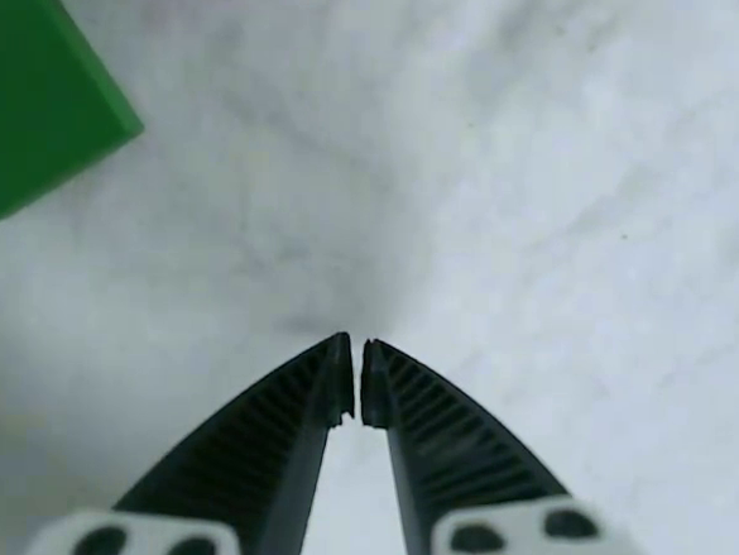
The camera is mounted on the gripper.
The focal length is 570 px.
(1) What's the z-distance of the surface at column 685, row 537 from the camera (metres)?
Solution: 0.146 m
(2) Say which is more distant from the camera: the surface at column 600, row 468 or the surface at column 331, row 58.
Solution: the surface at column 600, row 468
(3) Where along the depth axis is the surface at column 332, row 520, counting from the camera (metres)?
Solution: 0.141 m
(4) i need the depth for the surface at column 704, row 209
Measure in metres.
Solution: 0.121 m
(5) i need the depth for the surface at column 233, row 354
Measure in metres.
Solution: 0.128 m
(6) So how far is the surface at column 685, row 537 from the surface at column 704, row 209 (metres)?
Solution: 0.086 m
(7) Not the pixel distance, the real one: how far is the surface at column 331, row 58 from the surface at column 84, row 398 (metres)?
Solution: 0.091 m
